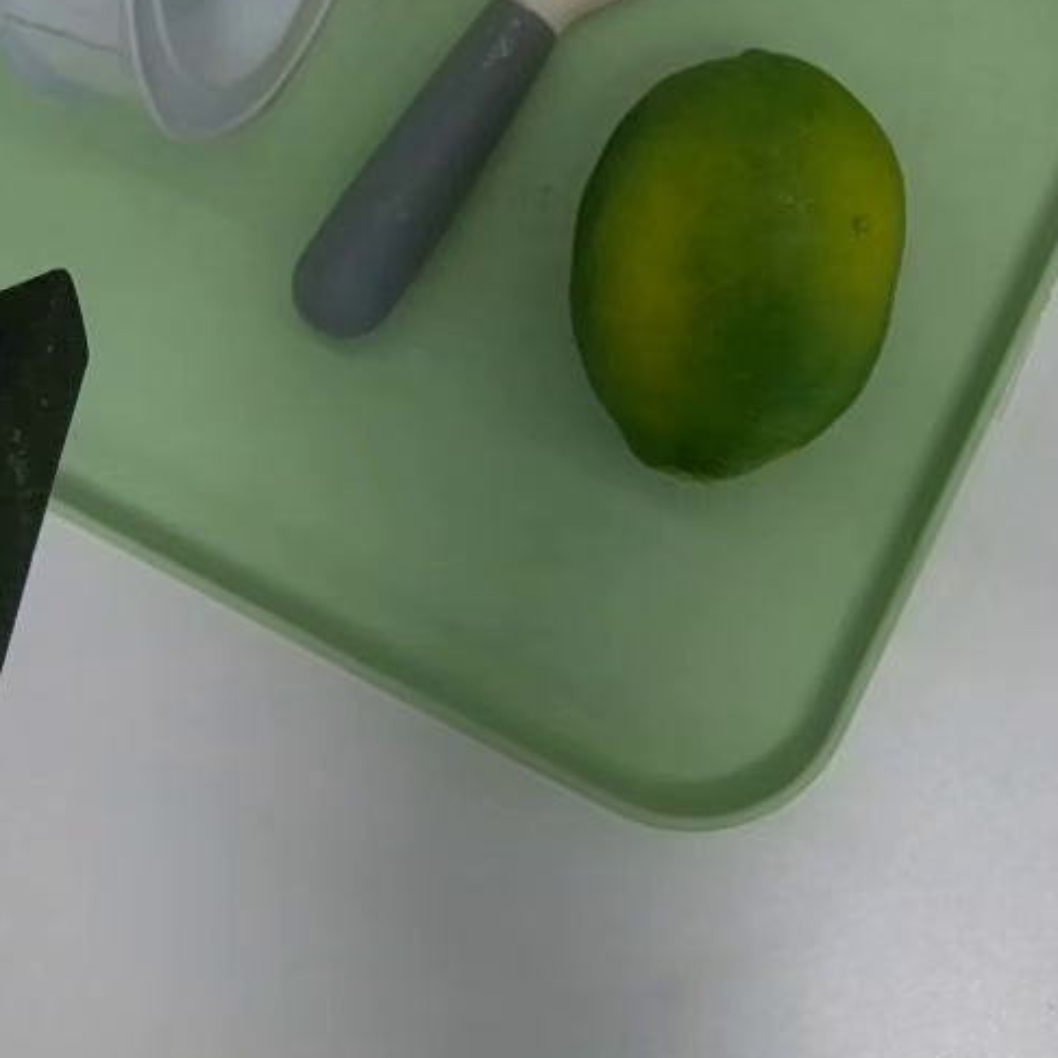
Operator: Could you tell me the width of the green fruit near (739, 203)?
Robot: My estimate is 6.0 centimeters.
